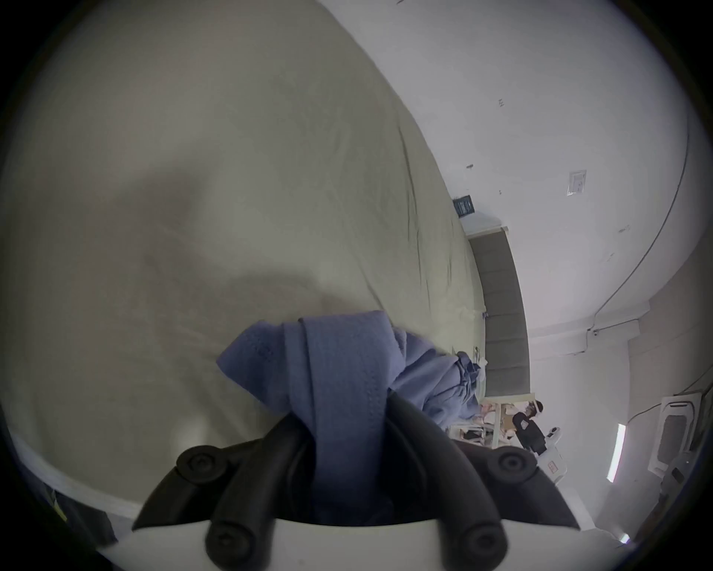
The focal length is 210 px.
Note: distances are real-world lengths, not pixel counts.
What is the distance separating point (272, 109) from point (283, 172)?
0.066m

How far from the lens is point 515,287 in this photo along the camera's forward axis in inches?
43.71

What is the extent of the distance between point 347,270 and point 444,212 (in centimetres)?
63.3

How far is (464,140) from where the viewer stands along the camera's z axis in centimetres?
86.0

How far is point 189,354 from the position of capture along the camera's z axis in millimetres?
74

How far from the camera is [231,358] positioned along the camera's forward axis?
0.085m

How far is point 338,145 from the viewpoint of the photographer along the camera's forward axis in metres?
0.196

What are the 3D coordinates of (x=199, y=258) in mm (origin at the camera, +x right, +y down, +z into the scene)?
(-77, -13, 84)

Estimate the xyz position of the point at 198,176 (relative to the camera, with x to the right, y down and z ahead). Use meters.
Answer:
(-0.086, -0.059, 0.083)

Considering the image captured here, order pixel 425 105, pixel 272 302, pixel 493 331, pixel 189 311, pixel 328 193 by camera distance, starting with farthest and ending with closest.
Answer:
pixel 493 331, pixel 425 105, pixel 328 193, pixel 272 302, pixel 189 311

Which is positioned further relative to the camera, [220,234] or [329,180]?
[329,180]

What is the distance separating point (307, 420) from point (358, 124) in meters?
0.334

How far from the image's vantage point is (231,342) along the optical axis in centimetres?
9.3

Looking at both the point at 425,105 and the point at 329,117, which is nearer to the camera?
the point at 329,117

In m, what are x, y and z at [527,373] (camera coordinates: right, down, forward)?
(0.959, 0.491, 0.863)

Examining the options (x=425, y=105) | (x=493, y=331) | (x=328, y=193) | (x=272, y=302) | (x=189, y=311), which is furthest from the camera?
(x=493, y=331)

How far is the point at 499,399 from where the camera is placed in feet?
2.945

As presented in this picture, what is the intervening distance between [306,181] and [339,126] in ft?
0.394

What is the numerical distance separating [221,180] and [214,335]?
0.086 metres

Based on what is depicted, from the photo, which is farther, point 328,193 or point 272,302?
point 328,193

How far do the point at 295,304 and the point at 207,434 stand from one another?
0.094m

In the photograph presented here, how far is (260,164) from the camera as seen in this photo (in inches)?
4.61

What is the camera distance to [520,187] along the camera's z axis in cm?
102.0
